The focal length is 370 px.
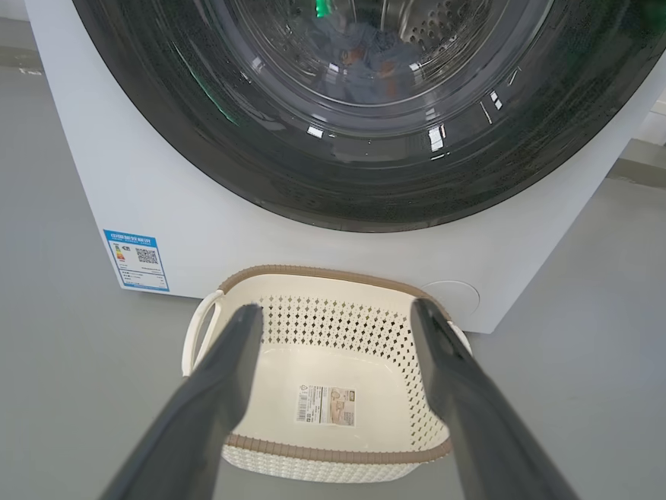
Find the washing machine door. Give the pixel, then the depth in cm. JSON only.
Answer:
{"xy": [546, 133], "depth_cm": 31.6}

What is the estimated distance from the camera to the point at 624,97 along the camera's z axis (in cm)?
28.4

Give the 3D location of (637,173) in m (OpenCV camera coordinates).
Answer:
(1.005, -0.251, 1.157)

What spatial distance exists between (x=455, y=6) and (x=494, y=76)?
0.071m

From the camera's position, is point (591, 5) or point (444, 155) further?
point (444, 155)

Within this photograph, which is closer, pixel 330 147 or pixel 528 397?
pixel 330 147

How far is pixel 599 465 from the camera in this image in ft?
1.509

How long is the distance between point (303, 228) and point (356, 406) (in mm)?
238

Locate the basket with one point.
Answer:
(333, 448)

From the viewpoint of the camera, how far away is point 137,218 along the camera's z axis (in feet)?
1.486

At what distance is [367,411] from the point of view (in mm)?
476

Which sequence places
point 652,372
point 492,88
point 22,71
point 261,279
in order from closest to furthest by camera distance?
point 492,88
point 261,279
point 652,372
point 22,71

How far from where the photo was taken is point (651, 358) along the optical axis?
2.012 feet

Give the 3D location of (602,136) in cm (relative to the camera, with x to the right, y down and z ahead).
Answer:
(26.8, -11.3, 35.1)

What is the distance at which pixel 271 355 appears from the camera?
519 mm

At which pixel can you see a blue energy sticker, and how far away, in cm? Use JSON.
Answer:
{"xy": [135, 259], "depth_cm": 50.5}

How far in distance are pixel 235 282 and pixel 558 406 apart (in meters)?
0.484

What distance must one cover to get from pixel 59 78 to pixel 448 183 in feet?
1.243

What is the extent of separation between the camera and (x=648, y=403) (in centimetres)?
54.2

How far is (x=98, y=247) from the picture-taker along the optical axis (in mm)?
610
